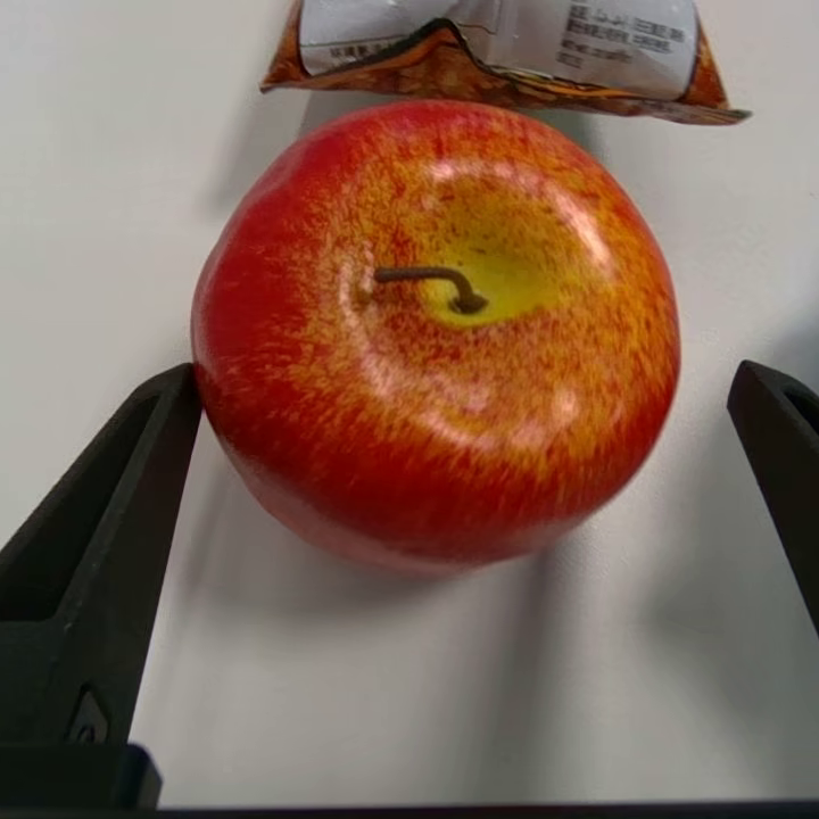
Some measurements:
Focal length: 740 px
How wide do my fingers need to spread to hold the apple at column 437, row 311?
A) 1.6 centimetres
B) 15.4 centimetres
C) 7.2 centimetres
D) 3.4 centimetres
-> C)
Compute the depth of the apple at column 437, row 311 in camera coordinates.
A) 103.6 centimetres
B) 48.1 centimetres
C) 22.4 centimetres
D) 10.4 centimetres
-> D)
